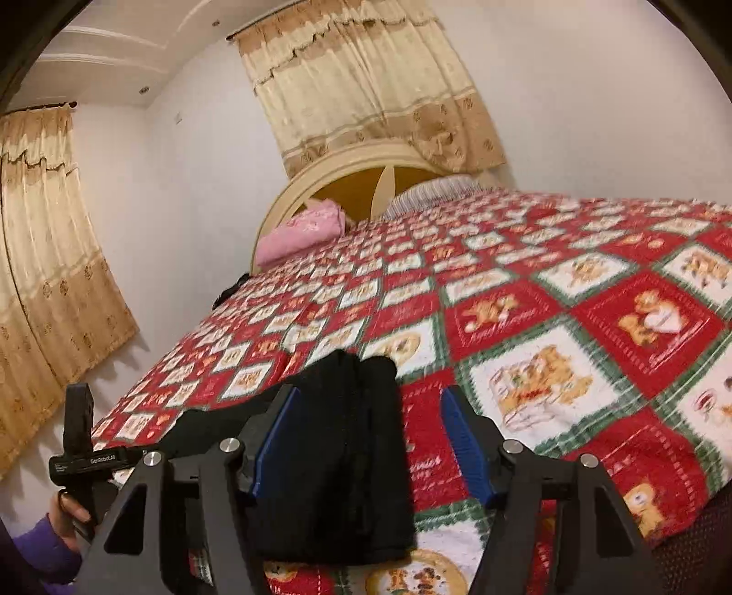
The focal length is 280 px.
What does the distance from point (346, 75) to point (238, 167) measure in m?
1.07

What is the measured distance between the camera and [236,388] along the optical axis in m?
0.39

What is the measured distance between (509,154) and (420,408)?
201.6 cm

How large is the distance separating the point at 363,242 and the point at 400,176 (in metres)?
0.87

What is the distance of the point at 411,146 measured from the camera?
1.61 metres

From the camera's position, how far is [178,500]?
0.06m

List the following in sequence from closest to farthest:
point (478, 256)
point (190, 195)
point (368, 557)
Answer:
point (368, 557) < point (478, 256) < point (190, 195)

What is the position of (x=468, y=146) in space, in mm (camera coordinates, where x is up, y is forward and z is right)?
(1118, 1538, 654)

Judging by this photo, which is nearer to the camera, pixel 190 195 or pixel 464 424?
pixel 464 424

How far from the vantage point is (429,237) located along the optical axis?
75.6 cm

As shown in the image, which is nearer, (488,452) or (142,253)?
(488,452)

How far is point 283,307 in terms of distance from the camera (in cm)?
66.0

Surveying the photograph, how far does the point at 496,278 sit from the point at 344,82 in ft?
6.57

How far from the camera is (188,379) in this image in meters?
0.51

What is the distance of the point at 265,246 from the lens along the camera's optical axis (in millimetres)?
1614

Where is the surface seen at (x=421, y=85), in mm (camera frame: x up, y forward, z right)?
(1560, 1420, 352)

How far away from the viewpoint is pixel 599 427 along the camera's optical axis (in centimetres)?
9.2

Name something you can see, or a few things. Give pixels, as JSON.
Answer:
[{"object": "pants", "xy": [333, 457]}]
